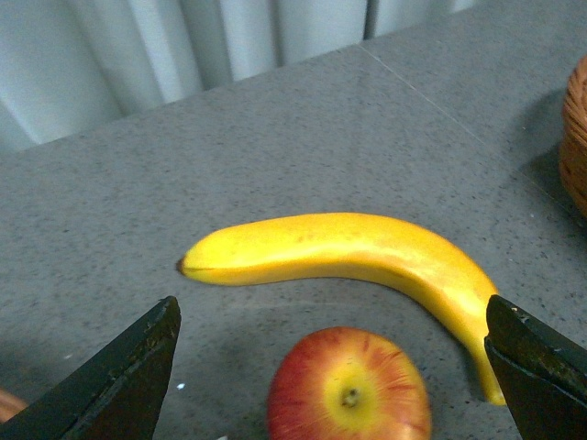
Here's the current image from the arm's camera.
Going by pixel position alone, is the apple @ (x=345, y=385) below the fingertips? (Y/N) Y.
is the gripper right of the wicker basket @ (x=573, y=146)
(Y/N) N.
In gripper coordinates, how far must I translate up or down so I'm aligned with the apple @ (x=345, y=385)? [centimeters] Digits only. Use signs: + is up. -5.1
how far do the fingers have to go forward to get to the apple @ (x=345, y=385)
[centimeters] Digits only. 1.1
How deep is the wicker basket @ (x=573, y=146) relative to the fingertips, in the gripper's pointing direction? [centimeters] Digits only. 14.9
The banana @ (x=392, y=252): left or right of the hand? right
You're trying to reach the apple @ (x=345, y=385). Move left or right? right
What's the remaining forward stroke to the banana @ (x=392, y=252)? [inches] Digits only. 3.5
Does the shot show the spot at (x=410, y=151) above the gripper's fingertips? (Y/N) Y.
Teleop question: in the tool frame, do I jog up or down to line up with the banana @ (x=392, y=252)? down
